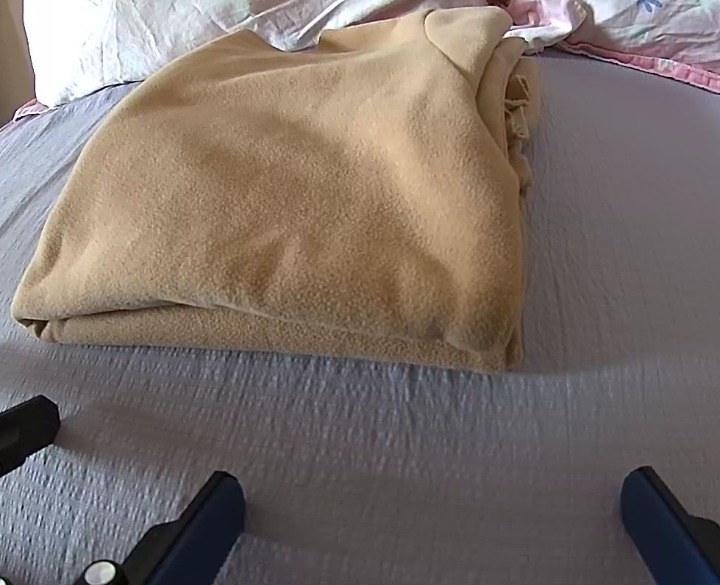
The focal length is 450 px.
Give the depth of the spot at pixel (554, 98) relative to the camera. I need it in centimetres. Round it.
Close to 25 cm.
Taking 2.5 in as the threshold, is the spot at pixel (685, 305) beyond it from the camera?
yes
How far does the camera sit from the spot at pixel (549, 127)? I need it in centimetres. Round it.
I'd say 23 cm.
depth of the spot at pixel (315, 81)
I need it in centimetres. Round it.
The spot at pixel (315, 81) sits about 20 cm away.
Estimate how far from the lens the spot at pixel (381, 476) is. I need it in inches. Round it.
It's about 5 in away.
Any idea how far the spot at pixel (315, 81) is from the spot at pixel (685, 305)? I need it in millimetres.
approx 194 mm
